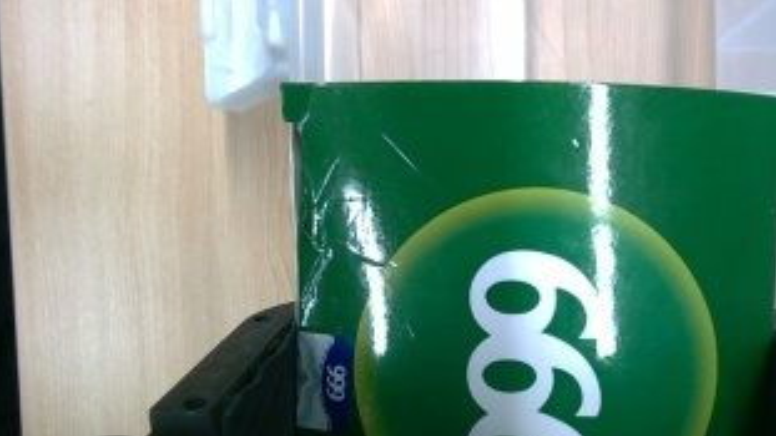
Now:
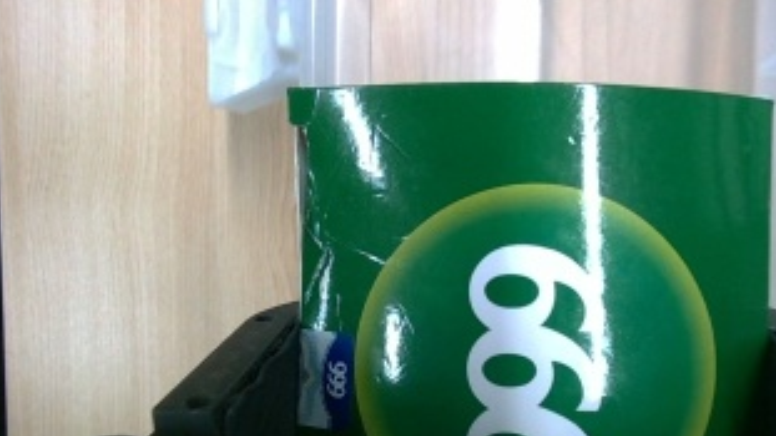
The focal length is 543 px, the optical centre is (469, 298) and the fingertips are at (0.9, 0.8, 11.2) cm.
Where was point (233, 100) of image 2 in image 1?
[229, 99]
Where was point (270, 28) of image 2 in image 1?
[261, 27]
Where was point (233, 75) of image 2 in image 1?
[228, 76]
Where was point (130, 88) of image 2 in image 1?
[132, 96]
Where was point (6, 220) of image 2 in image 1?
[16, 225]
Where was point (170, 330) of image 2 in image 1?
[176, 326]
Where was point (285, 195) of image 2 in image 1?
[282, 193]
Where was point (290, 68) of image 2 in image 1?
[281, 65]
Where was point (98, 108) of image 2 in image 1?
[101, 116]
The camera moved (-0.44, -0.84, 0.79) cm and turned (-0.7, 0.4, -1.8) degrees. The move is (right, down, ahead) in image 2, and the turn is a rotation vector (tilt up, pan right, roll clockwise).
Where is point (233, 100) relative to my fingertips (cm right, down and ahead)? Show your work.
Same point in image 1: (229, 99)
Lens distortion: small
With the camera's turn undone = (229, 99) rotated by (0.7, -0.4, 1.8) degrees = (230, 83)
Disparity in y = 83 - 100 = -17 px
Pixels from centre = 83 - 298 = -215 px
Depth = (focal length × move down - pixels from centre × move ahead) / disparity = (543 × (-0.84) - (-215) × 0.79) / (-17) = (-456.12 - (-169.85)) / (-17) = -286.27 / (-17) = 16.8 cm
Right of the camera = (x - centre x) × depth / focal length = (233 - 469) × 16.8 / 543 = -7.3 cm
Down from the camera = (y - centre y) × depth / focal length = (100 - 298) × 16.8 / 543 = -6.1 cm
From the fingertips = (right, down, depth) - fingertips = (-7.3, -6.1, 16.8) - (0.9, 0.8, 11.2) = (-8.2, -6.9, 5.6) cm
Between the fingers? no
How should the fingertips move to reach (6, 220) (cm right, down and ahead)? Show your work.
Same point in image 1: (16, 225)
Lens distortion: small
With the camera's turn undone = (16, 225) rotated by (0.7, -0.4, 1.8) degrees = (11, 203)
Disparity in y = 203 - 220 = -17 px
Pixels from centre = 203 - 298 = -95 px
Depth = (focal length × move down - pixels from centre × move ahead) / disparity = (543 × (-0.84) - (-95) × 0.79) / (-17) = (-456.12 - (-75.05)) / (-17) = -381.07 / (-17) = 22.4 cm
Right of the camera ≈ -19.3 cm
Down from the camera ≈ -3.2 cm
From the fingertips = (right, down, depth) - fingertips = (-19.3, -3.2, 22.4) - (0.9, 0.8, 11.2) = (-20.2, -4.0, 11.2) cm
Between the fingers? no
